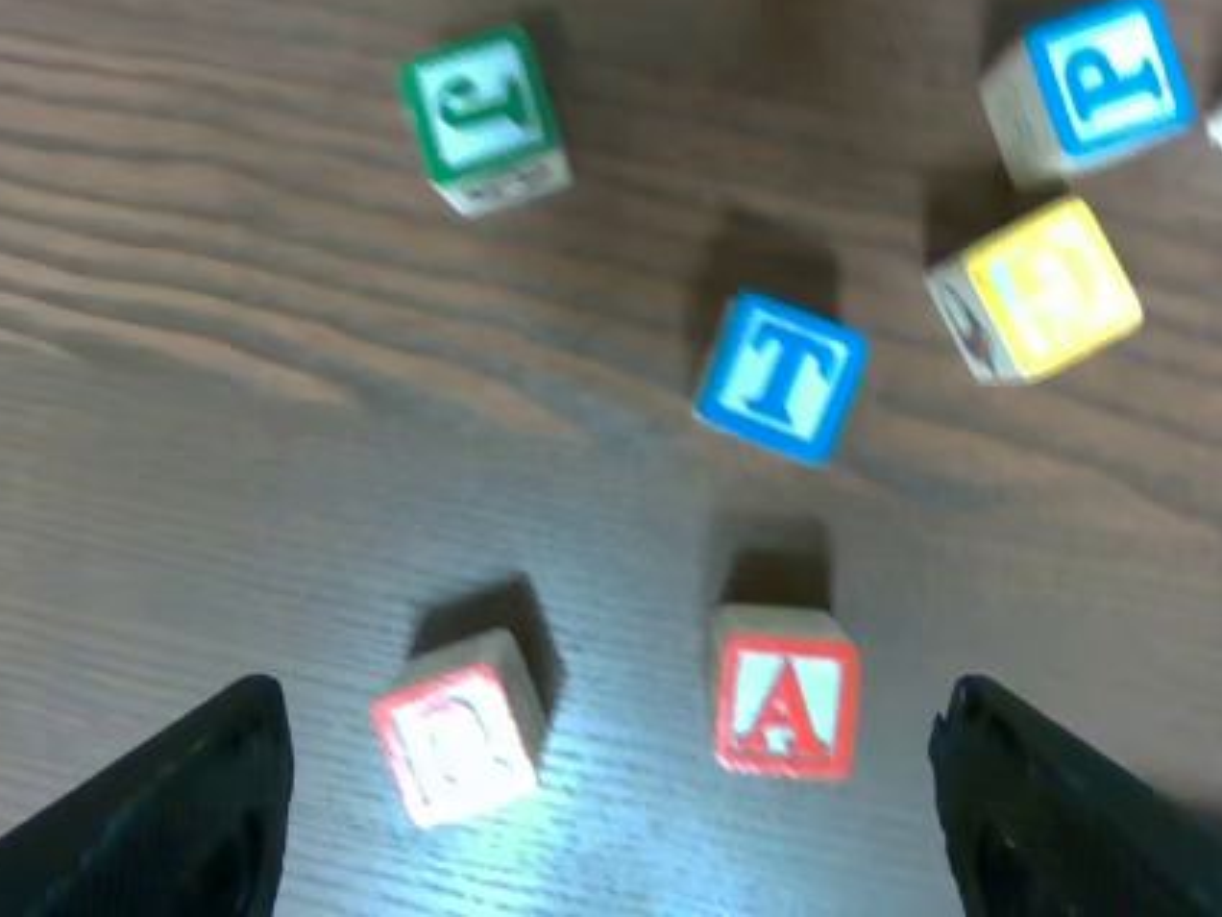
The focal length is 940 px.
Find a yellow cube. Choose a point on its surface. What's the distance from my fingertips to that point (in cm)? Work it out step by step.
Where the fingertips would meet: pixel (596, 731), depth ≈ 9.5 cm
Yellow cube: pixel (1033, 292), depth ≈ 20.3 cm
Forward = object depth - fingertip depth = 20.3 - 9.5 = 10.8 cm
Right of the fingertips ≈ 9.4 cm
Down from the fingertips ≈ -5.7 cm
Distance = sqrt(forward^2 + right^2 + down^2) = sqrt(10.8^2 + 9.4^2 + (-5.7)^2) = 15.4 cm
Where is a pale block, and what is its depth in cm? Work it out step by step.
Location: (782, 647)
Edges: (785, 609), (785, 777)
Size in the image = 777 - 609 = 168 px
Actual size ≈ 3.7 cm
Depth = focal length * actual size / size in the image = 940 * 3.7 / 168 = 20.7 cm
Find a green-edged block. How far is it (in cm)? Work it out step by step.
Location: (474, 90)
Edges: (422, 144), (548, 104)
Size in the image = sqrt((548 - 422)^2 + (144 - 104)^2) = 132 px
Actual size ≈ 2.9 cm
Depth = focal length * actual size / size in the image = 940 * 2.9 / 132 = 20.7 cm
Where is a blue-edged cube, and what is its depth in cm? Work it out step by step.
Location: (782, 379)
Edges: (715, 354), (850, 403)
Size in the image = sqrt((850 - 715)^2 + (403 - 354)^2) = 144 px
Actual size ≈ 3.1 cm
Depth = focal length * actual size / size in the image = 940 * 3.1 / 144 = 20.2 cm
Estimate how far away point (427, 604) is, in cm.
23.9
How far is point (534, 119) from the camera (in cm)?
20.7
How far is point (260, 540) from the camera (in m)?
0.240
